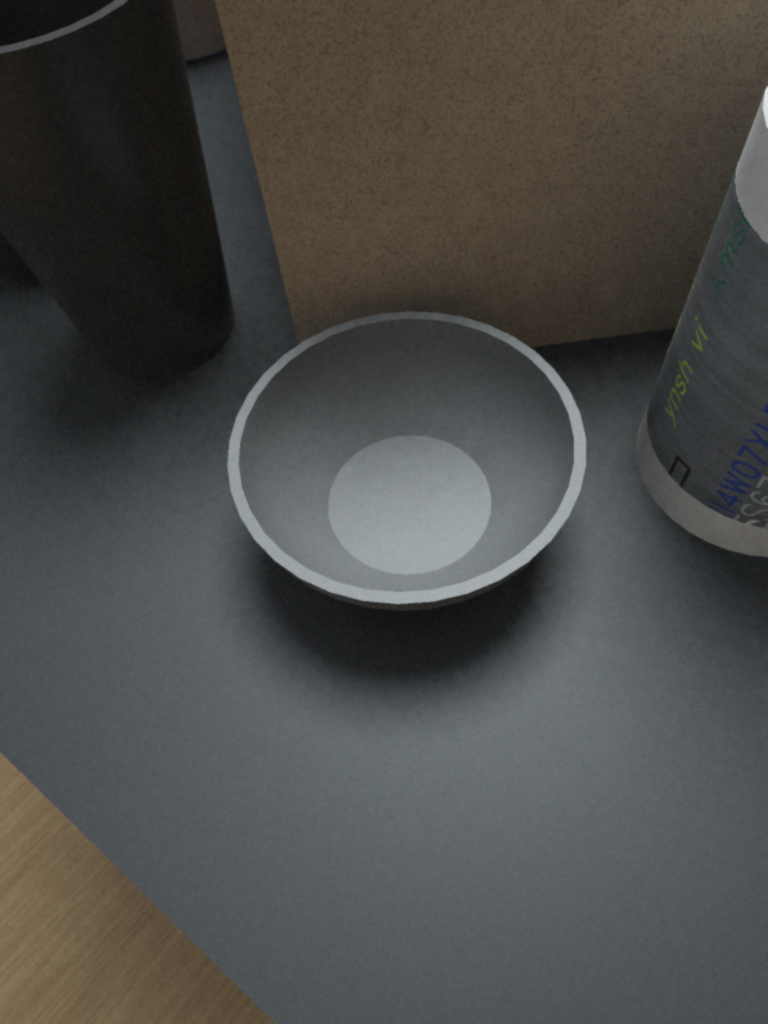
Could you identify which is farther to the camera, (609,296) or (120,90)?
(609,296)

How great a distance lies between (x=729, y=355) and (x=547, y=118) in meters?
0.076

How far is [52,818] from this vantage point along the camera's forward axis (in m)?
0.783

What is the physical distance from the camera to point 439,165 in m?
0.191

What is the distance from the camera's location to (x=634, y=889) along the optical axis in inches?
6.55

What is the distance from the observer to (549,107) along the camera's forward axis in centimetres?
18.0

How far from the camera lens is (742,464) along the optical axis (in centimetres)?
17.9

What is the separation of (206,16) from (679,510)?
12.79 inches

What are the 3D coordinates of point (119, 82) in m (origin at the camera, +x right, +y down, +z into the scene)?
(-0.062, -0.101, 0.171)

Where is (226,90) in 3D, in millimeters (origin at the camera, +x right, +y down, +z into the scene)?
(-77, -205, 352)

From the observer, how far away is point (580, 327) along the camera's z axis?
24.8 centimetres

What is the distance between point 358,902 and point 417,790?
28 mm

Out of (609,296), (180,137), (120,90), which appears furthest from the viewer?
(609,296)

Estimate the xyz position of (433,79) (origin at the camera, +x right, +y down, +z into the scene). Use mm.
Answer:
(12, -102, 172)

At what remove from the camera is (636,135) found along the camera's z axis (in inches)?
7.46

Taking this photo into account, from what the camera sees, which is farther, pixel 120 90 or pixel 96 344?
pixel 96 344

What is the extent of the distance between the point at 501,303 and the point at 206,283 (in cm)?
9.6

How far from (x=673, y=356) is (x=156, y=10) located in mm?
153

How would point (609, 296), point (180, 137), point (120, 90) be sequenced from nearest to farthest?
point (120, 90)
point (180, 137)
point (609, 296)

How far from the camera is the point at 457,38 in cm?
16.4

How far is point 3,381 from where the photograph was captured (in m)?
0.263

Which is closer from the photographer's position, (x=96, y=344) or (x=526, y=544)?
(x=526, y=544)

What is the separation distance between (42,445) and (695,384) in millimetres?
205
